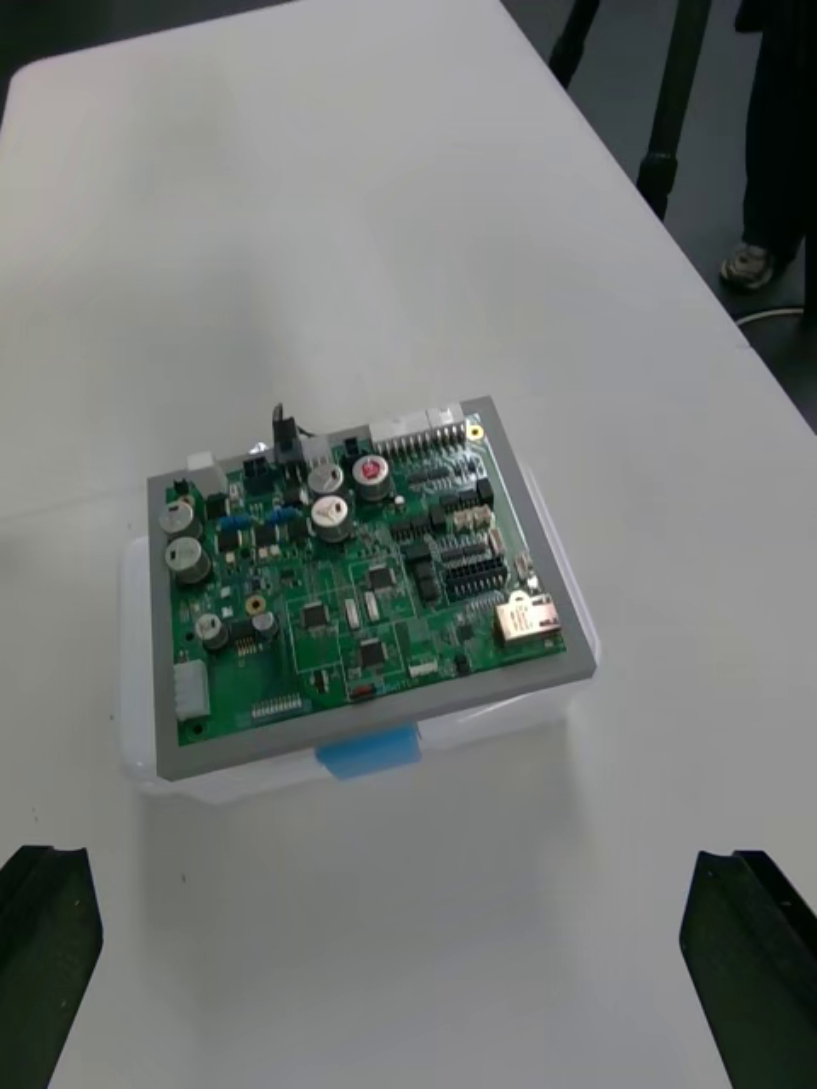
> Let's figure out how wide the board is. In inches, please. Round it.
around 7 inches
